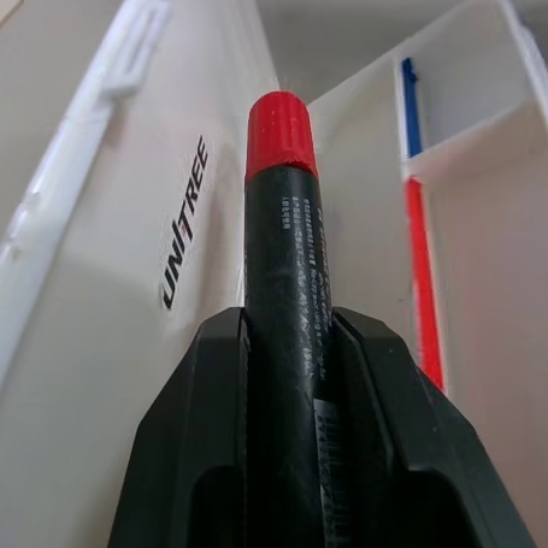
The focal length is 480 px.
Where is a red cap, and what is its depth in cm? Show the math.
Pixel: (281, 127)
Endpoints: (249, 138), (311, 132)
Span in the image = √((311 - 249)² + (138 - 132)²) = 62 px
True span ≈ 1.6 cm
Distance = focal length × true span / span in the image = 480 × 1.6 / 62 = 12.4 cm
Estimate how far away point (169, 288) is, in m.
0.113
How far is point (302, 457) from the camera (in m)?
0.071
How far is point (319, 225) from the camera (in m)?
0.103
